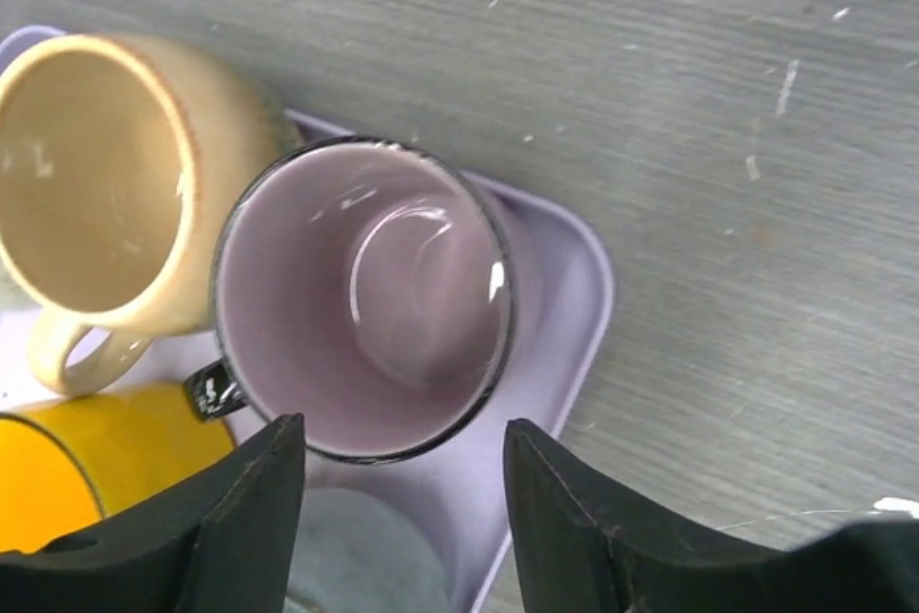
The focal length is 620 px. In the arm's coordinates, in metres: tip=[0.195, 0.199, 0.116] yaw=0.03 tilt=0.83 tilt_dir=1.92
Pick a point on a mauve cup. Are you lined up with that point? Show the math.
Mauve cup: at (376, 282)
Spot straight below the gripper: (475, 386)
Error right in the picture ≈ -0.044 m
Error up in the picture ≈ 0.038 m
Picture right, in the arm's axes = (cos(yaw), sin(yaw)) = (cos(0.03), sin(0.03)) = (1.000, 0.030)
Picture up, in the arm's axes = (-sin(yaw), cos(yaw)) = (-0.030, 1.000)
Move = error right × picture right + error up × picture up = -0.044 × (1.000, 0.030) + 0.038 × (-0.030, 1.000) = (-0.045, 0.037) m
New position = tip + move = (0.195, 0.199) + (-0.045, 0.037) = (0.150, 0.236) m
Length of the move = √((-0.045)² + 0.037²) = 0.058 m
Lined up (within 0.02 m)? 0.058 ≥ 0.02, so no
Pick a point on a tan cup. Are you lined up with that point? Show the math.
Tan cup: at (123, 142)
Spot straight below the gripper: (475, 386)
Error right in the picture ≈ -0.125 m
Error up in the picture ≈ 0.089 m
Picture right, in the arm's axes = (cos(yaw), sin(yaw)) = (cos(0.03), sin(0.03)) = (1.000, 0.030)
Picture up, in the arm's axes = (-sin(yaw), cos(yaw)) = (-0.030, 1.000)
Move = error right × picture right + error up × picture up = -0.125 × (1.000, 0.030) + 0.089 × (-0.030, 1.000) = (-0.128, 0.085) m
New position = tip + move = (0.195, 0.199) + (-0.128, 0.085) = (0.067, 0.284) m
Length of the move = √((-0.128)² + 0.085²) = 0.154 m
Lined up (within 0.02 m)? 0.154 ≥ 0.02, so no
